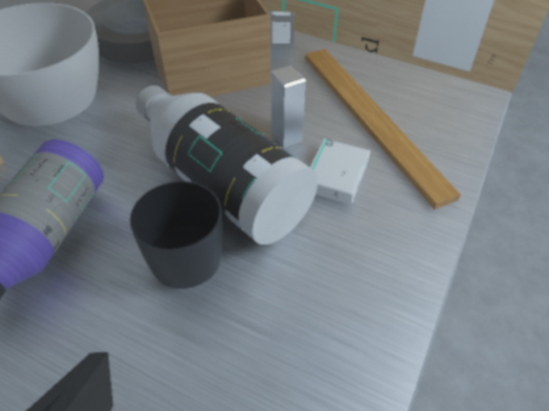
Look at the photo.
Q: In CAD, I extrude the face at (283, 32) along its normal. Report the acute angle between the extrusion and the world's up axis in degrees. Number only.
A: 90
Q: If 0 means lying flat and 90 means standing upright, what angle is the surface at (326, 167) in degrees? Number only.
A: 0
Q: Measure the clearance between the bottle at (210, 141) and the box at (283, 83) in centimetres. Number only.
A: 3
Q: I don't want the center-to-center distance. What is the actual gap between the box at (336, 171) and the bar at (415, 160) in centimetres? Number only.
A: 2
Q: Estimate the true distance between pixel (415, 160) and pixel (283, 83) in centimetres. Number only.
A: 14
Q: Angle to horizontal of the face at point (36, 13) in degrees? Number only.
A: 85
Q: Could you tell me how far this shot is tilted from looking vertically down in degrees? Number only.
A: 40
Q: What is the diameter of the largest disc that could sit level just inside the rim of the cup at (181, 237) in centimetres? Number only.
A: 6
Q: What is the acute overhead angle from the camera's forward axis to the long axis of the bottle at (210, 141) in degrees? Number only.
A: 44
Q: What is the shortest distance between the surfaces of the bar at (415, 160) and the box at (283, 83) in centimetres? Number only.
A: 6
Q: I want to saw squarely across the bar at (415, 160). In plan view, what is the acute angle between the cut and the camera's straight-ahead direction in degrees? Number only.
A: 66
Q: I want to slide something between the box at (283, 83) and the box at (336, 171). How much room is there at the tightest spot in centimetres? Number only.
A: 2
